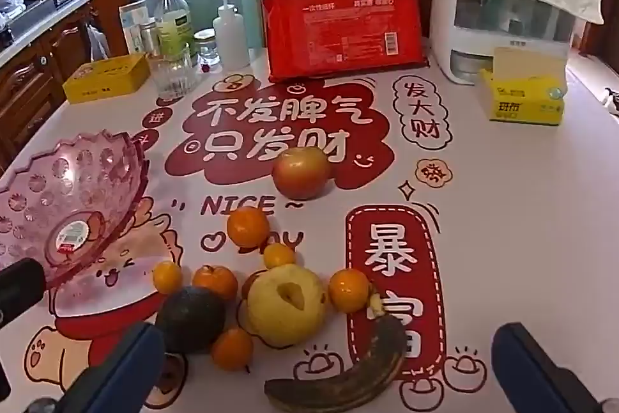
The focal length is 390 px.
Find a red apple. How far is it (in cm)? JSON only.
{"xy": [303, 171], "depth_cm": 43.5}
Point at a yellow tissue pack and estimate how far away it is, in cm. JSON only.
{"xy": [523, 89], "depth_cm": 54.7}
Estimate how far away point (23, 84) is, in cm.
122.4
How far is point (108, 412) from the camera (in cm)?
7.2
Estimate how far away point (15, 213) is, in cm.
41.8
